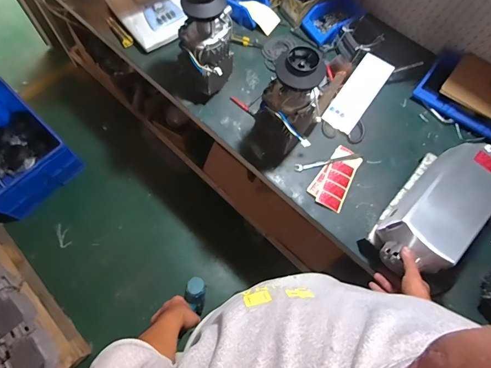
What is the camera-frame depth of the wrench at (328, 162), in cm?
93.1
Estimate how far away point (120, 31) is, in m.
1.087
